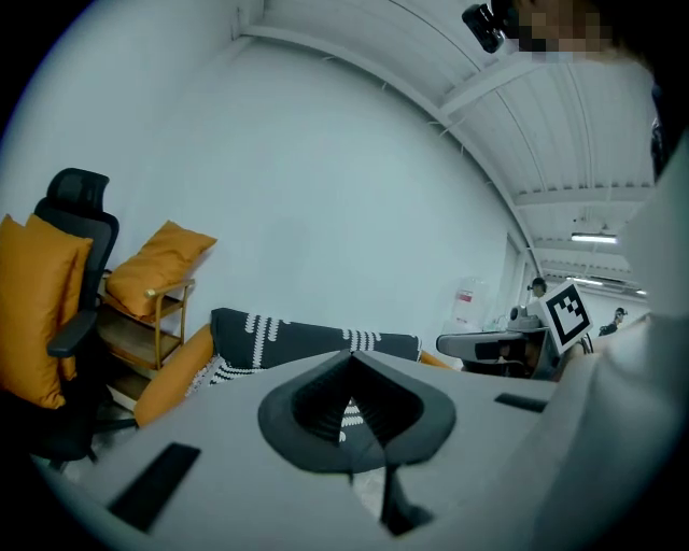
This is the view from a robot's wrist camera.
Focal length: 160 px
### I'm checking: the blanket at (269, 336) further than 100 cm from the camera?
No.

### I'm checking: the point at (379, 294) further than 80 cm from the camera?
Yes.

### I'm checking: the point at (295, 293) further than 200 cm from the camera?
No.

### I'm checking: the point at (457, 328) further than 60 cm from the camera?
Yes.

